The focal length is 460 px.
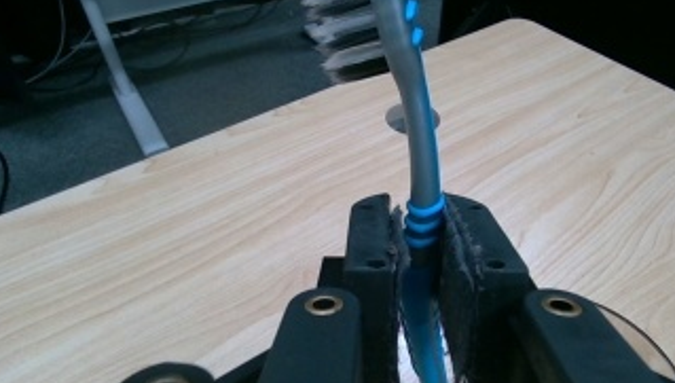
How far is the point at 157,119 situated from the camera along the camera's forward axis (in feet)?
4.911

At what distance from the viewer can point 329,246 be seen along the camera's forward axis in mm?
322

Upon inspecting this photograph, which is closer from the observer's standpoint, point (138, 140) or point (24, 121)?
point (138, 140)

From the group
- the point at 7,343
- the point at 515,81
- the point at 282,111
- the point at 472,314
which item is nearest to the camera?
the point at 472,314

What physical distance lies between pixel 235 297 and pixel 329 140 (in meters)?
0.164

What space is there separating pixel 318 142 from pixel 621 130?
276 millimetres

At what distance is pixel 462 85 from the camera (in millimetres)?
457

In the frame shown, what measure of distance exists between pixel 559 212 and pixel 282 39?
1683 millimetres

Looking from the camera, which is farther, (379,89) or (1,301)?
(379,89)

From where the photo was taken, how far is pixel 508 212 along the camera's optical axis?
1.111 feet

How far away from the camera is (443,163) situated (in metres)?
0.378

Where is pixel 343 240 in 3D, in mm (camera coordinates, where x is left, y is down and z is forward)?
(-5, 35, 326)

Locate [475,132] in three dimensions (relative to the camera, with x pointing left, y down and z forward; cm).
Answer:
(-12.4, -5.3, 40.6)

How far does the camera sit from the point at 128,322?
0.937 ft

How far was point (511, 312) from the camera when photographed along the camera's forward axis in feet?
0.243

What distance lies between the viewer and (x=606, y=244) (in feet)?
1.032

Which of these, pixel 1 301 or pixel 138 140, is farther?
pixel 138 140

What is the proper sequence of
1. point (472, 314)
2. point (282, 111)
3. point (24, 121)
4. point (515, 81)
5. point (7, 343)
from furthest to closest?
1. point (24, 121)
2. point (515, 81)
3. point (282, 111)
4. point (7, 343)
5. point (472, 314)

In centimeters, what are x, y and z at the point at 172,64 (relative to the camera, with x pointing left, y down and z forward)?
(59.4, -45.9, 172.3)

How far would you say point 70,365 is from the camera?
0.268 meters

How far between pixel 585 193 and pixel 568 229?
0.044 metres

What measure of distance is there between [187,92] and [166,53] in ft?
0.927

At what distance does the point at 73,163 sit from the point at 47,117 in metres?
0.269
